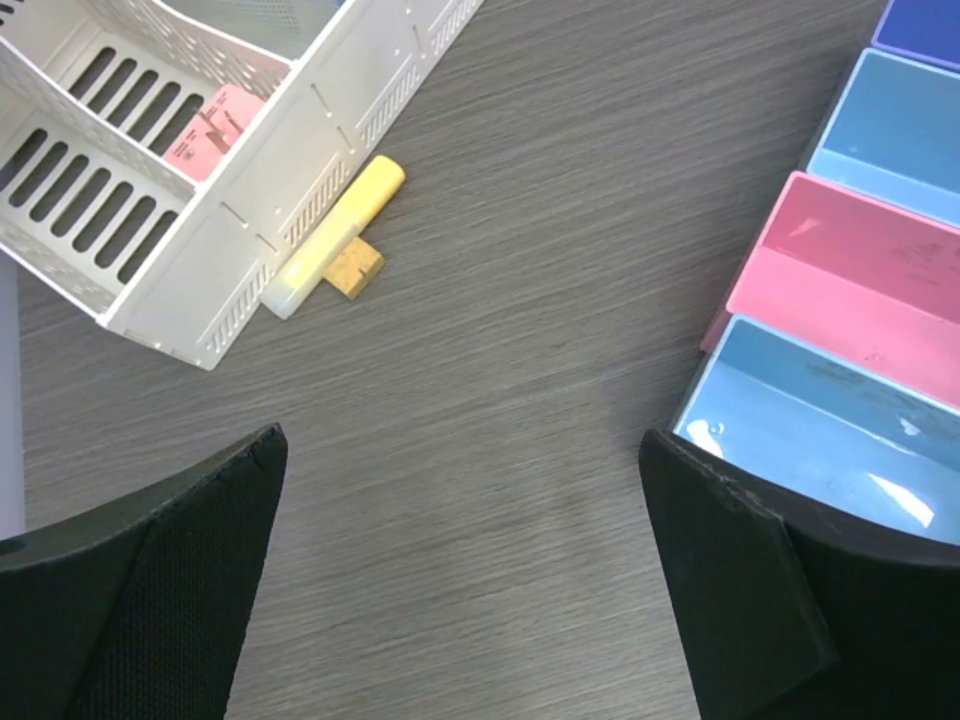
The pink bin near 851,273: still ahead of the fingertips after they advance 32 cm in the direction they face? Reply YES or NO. NO
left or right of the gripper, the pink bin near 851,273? right
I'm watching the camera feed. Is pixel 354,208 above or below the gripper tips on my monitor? above
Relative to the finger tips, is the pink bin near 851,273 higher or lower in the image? higher
